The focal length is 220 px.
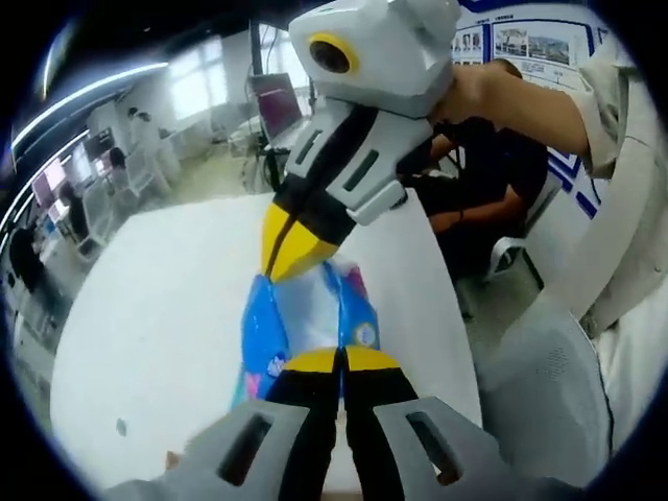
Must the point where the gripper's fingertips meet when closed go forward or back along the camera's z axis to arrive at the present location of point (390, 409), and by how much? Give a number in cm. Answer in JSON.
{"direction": "back", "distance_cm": 7.3}

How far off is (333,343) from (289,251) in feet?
0.22

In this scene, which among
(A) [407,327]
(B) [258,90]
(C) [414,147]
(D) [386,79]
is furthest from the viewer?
(B) [258,90]

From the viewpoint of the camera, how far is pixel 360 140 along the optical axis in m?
0.13

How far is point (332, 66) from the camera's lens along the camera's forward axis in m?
0.08

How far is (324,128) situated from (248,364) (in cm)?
15.5

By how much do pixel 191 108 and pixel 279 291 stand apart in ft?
16.80

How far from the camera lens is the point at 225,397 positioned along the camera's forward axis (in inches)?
9.06

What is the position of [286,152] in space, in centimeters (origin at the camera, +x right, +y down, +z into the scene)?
(-16.4, -28.6, 60.1)

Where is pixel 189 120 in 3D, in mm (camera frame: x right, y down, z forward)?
(-3140, -2643, 3158)

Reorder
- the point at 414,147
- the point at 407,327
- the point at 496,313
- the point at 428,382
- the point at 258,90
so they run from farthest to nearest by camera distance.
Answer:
the point at 496,313
the point at 258,90
the point at 407,327
the point at 428,382
the point at 414,147

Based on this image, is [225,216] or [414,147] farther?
[225,216]

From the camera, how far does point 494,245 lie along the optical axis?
721 mm

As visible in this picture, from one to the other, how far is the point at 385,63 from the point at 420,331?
12.74 inches

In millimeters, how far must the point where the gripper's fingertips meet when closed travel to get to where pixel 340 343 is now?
8

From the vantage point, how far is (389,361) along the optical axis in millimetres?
84

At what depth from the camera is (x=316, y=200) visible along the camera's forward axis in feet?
0.39

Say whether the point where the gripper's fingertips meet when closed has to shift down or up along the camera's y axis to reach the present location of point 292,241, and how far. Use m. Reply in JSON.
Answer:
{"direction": "up", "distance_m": 0.054}

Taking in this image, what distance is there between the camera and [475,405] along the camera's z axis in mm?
203

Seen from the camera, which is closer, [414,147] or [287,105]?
[414,147]

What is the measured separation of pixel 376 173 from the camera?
104 mm

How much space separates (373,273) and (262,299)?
27.7 cm

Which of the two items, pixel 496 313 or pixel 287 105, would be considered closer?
pixel 287 105

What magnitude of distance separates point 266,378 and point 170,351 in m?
0.33

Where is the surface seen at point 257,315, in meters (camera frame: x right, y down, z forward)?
(-0.052, 0.041, 0.125)

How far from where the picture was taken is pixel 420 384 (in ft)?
0.79

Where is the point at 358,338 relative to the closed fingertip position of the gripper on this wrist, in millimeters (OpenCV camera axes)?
(13, 6, 6)
